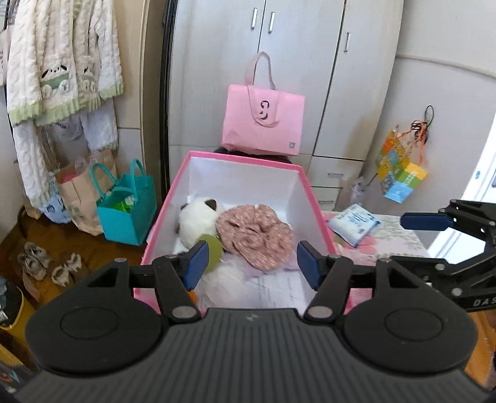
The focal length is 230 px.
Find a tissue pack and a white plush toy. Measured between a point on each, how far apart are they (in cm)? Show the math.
Tissue pack: at (353, 225), depth ≈ 44.2 cm
White plush toy: at (198, 217), depth ≈ 31.5 cm
Gap across the image ≈ 28.7 cm
Depth gap = 44.2 − 31.5 = 12.7 cm
Total distance = √(gap across the image² + depth gap²) = √(28.7² + 12.7²) = 31.4 cm
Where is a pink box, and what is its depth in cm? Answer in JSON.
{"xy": [239, 160], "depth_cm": 39.9}
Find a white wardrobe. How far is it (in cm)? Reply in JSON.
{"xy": [297, 46], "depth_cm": 82.2}
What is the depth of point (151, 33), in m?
0.839
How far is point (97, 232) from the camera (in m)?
0.892
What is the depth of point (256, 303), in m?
0.245
